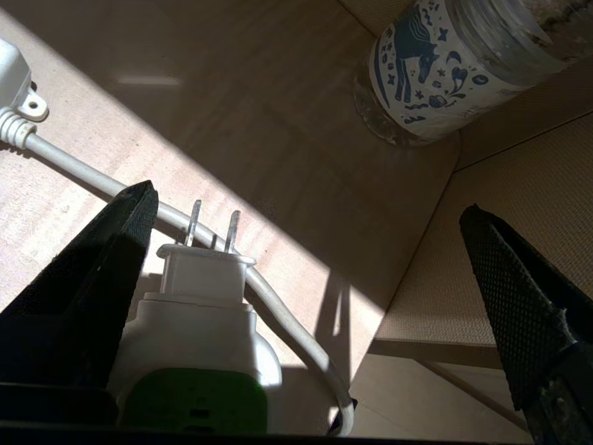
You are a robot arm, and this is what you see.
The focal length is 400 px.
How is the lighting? High contrast, with bright light and deep shadow.
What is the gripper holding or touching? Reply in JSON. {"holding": null, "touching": null}
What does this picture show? Two dark gripper fingers are open over a light wooden surface with a white and green two-pronged plug device, a white cable and a clear jar with a blue and white label.
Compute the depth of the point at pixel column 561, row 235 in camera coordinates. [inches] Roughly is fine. 6
